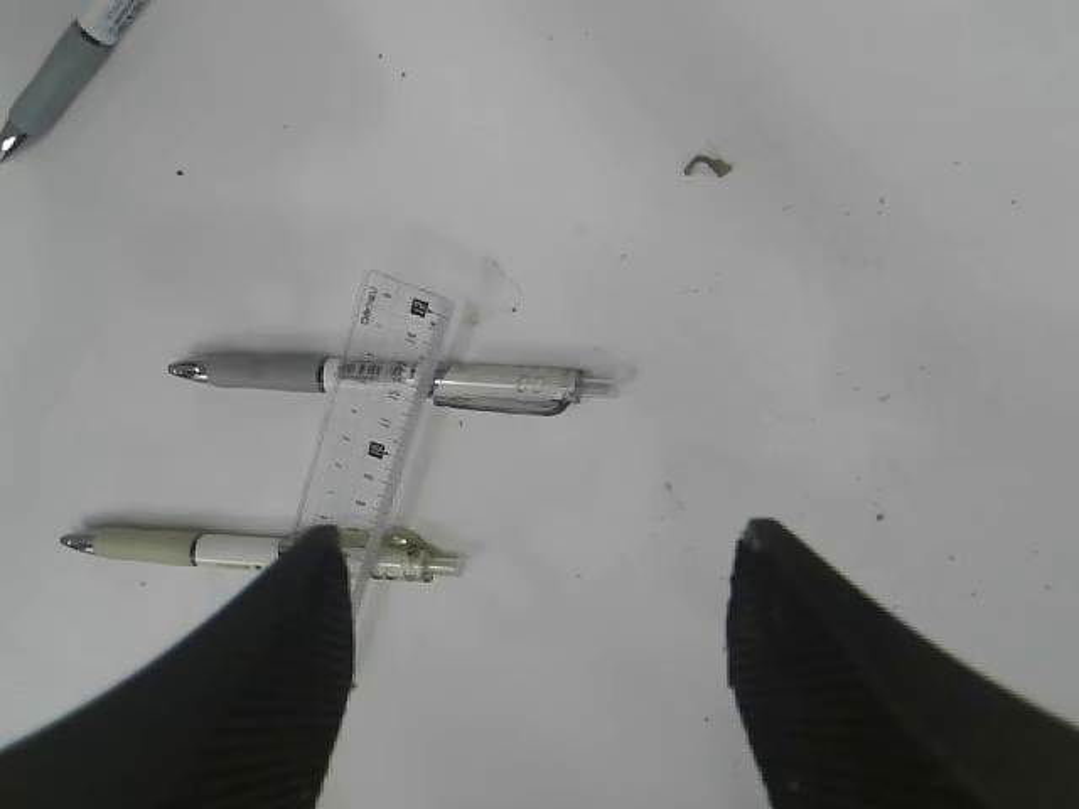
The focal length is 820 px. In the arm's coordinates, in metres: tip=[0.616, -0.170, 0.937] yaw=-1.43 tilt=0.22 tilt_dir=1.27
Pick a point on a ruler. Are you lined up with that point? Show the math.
Ruler: pixel (402, 321)
Going straight down, the gripper lands at: (618, 305)
Gap right in the picture ≈ -0.070 m
Gap up in the picture ≈ -0.009 m
Picture right, in the arm's axes = (cos(yaw), sin(yaw)) = (cos(-1.43), sin(-1.43)) = (0.140, -0.990)
Picture up, in the arm's axes = (-sin(yaw), cos(yaw)) = (0.990, 0.140)
Move = gap right × picture right + gap up × picture up = -0.070 × (0.140, -0.990) + (-0.009) × (0.990, 0.140) = (-0.019, 0.068) m
New position = tip + move = (0.616, -0.170) + (-0.019, 0.068) = (0.597, -0.102) m
Distance to move = √((-0.019)² + 0.068²) = 0.071 m
Lined up (within 0.02 m)? 0.071 ≥ 0.02, so no
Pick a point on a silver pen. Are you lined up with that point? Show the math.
Silver pen: pixel (496, 388)
Going straight down, the gripper lands at: (618, 305)
Gap right in the picture ≈ -0.037 m
Gap up in the picture ≈ -0.027 m
Picture right, in the arm's axes = (cos(yaw), sin(yaw)) = (cos(-1.43), sin(-1.43)) = (0.140, -0.990)
Picture up, in the arm's axes = (-sin(yaw), cos(yaw)) = (0.990, 0.140)
Move = gap right × picture right + gap up × picture up = -0.037 × (0.140, -0.990) + (-0.027) × (0.990, 0.140) = (-0.032, 0.033) m
New position = tip + move = (0.616, -0.170) + (-0.032, 0.033) = (0.584, -0.137) m
Distance to move = √((-0.032)² + 0.033²) = 0.046 m
Lined up (within 0.02 m)? 0.046 ≥ 0.02, so no
